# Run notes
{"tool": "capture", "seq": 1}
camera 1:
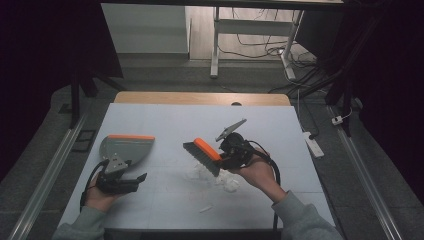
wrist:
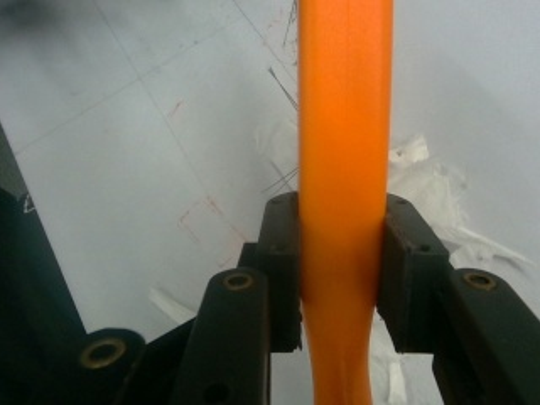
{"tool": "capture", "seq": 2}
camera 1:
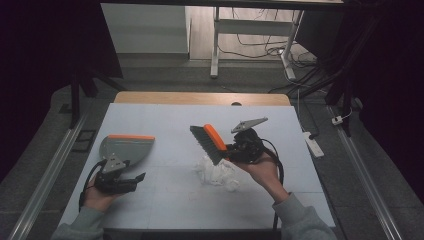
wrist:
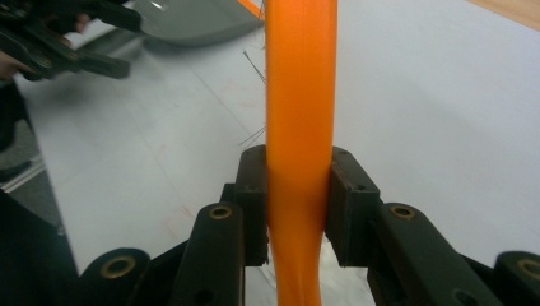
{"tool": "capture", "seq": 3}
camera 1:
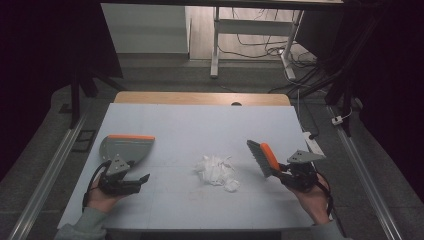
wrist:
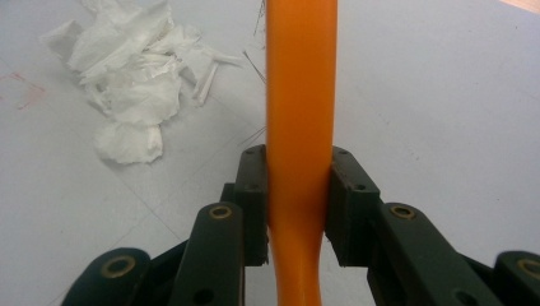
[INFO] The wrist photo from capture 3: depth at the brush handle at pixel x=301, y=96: 85 mm
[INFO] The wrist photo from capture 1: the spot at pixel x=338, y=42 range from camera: 80 mm
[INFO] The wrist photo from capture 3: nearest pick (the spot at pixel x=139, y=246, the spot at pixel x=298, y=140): The spot at pixel x=298, y=140
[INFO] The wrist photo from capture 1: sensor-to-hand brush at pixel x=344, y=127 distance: 84 mm
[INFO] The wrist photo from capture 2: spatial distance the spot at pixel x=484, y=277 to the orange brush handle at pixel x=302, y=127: 58 mm
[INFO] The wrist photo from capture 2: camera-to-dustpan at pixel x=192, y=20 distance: 385 mm
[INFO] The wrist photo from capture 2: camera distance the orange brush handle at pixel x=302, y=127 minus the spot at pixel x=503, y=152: -146 mm
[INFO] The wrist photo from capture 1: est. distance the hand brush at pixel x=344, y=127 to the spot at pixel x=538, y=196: 187 mm
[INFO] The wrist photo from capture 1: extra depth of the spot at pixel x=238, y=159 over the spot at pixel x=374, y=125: 165 mm
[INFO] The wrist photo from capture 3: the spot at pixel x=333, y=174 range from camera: 88 mm
